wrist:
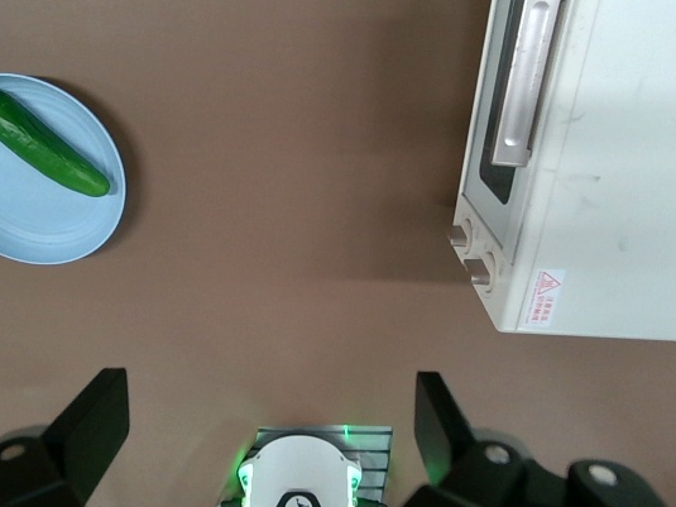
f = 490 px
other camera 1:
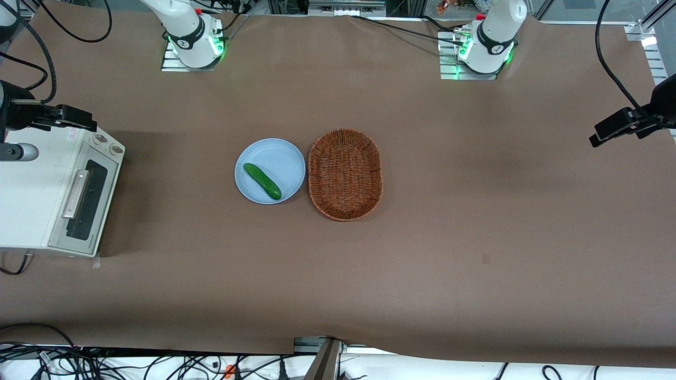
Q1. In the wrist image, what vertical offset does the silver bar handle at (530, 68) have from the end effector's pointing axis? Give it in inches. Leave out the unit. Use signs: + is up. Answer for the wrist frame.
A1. +4.9

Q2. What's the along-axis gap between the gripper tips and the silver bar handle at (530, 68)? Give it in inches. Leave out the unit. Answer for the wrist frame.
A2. 8.0

